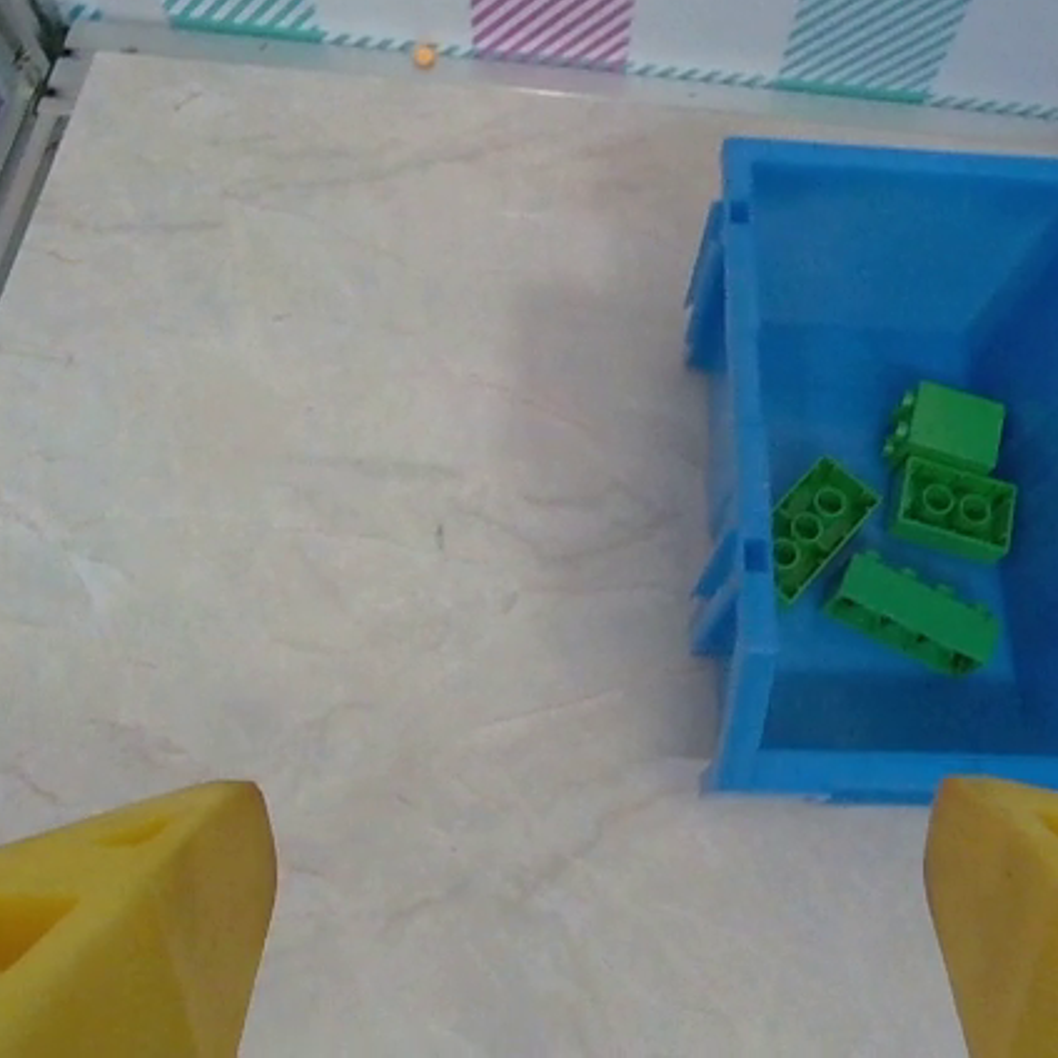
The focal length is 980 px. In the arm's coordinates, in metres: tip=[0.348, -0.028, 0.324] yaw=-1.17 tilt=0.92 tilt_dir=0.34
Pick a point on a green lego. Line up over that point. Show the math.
Green lego: at (899, 610)
Where the gripper would land: (526, 922)
Gap right in the image ≈ 0.144 m
Gap up in the image ≈ 0.111 m
Image right, in the arm's axes = (cos(yaw), sin(yaw)) = (cos(-1.17), sin(-1.17)) = (0.390, -0.921)
Image up, in the arm's axes = (-sin(yaw), cos(yaw)) = (0.921, 0.390)
Move = gap right · image right + gap up · image up = 0.144 · (0.390, -0.921) + 0.111 · (0.921, 0.390) = (0.158, -0.089) m
Target = tip + move = (0.348, -0.028) + (0.158, -0.089) = (0.506, -0.117) m
Length of the move = √(0.158² + (-0.089)²) = 0.181 m
Already lined up (within 0.02 m)? 0.181 ≥ 0.02, so no
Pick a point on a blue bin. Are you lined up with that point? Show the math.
Blue bin: at (862, 273)
Where the gripper would land: (526, 922)
Gap right in the image ≈ 0.142 m
Gap up in the image ≈ 0.261 m
Image right, in the arm's axes = (cos(yaw), sin(yaw)) = (cos(-1.17), sin(-1.17)) = (0.390, -0.921)
Image up, in the arm's axes = (-sin(yaw), cos(yaw)) = (0.921, 0.390)
Move = gap right · image right + gap up · image up = 0.142 · (0.390, -0.921) + 0.261 · (0.921, 0.390) = (0.296, -0.029) m
Target = tip + move = (0.348, -0.028) + (0.296, -0.029) = (0.644, -0.057) m
Length of the move = √(0.296² + (-0.029)²) = 0.297 m
Lined up (within 0.02 m)? 0.297 ≥ 0.02, so no
